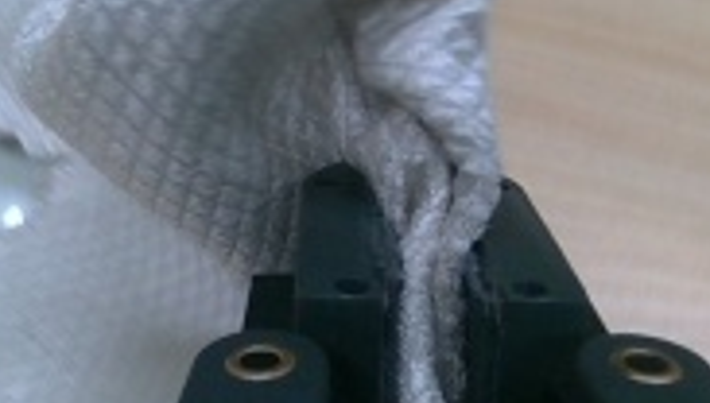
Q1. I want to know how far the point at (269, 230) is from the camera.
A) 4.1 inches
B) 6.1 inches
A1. A) 4.1 inches

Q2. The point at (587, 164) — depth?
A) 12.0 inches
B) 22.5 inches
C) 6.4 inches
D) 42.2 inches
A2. C) 6.4 inches

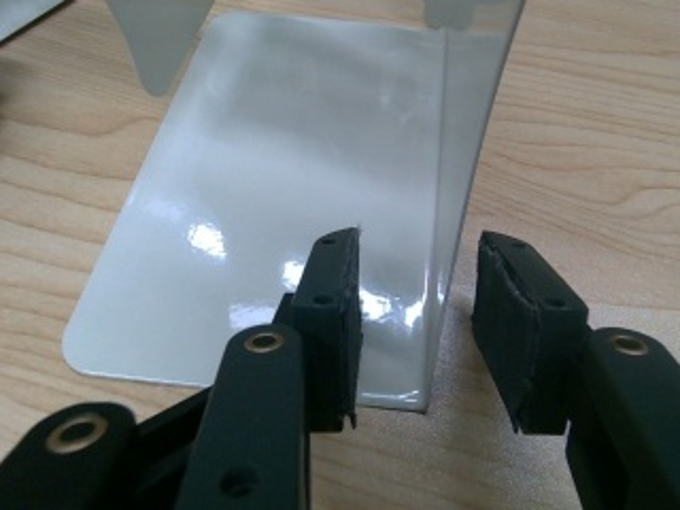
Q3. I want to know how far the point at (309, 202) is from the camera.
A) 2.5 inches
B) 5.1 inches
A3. B) 5.1 inches

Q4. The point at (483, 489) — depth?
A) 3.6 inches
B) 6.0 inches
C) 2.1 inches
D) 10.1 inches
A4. A) 3.6 inches

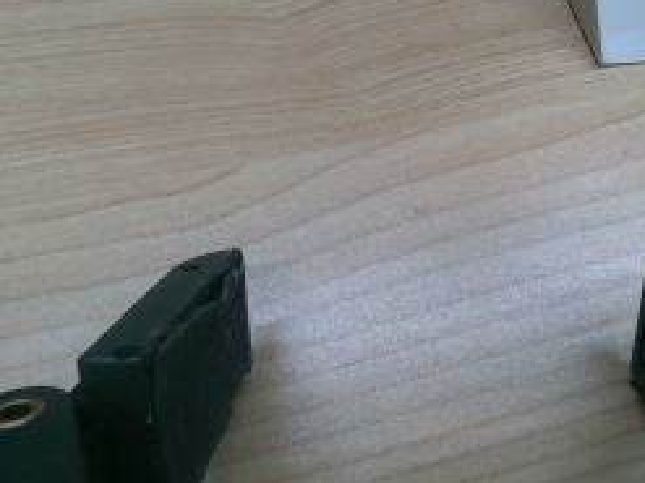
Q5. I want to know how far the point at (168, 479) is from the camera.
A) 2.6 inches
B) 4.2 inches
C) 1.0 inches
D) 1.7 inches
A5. A) 2.6 inches

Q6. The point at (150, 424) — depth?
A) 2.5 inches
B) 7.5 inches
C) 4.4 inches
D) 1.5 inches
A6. A) 2.5 inches

